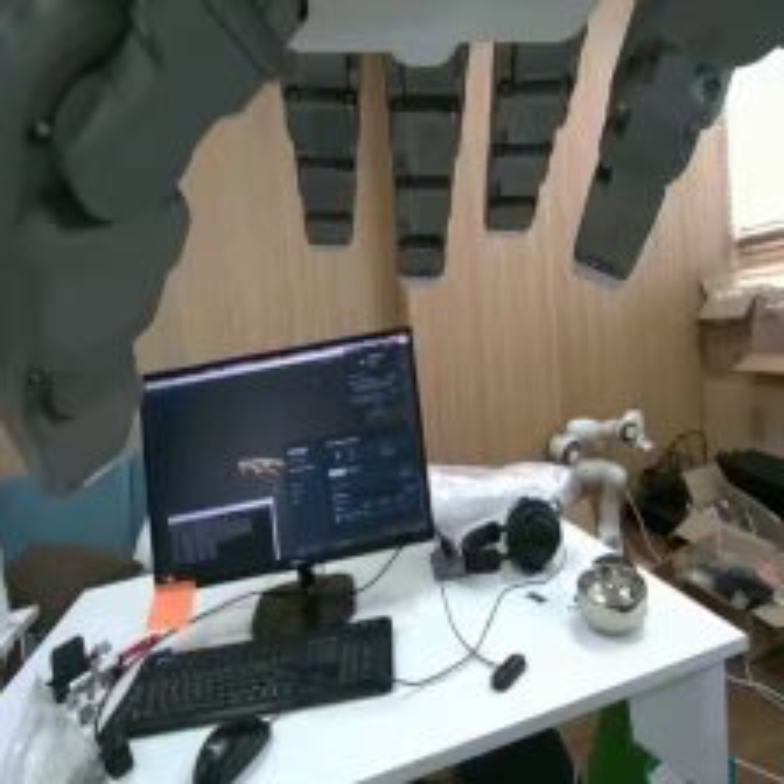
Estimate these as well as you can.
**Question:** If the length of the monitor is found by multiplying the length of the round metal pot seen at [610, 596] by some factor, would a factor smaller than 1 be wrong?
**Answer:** yes

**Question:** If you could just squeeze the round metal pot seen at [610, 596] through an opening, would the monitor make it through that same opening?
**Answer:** no

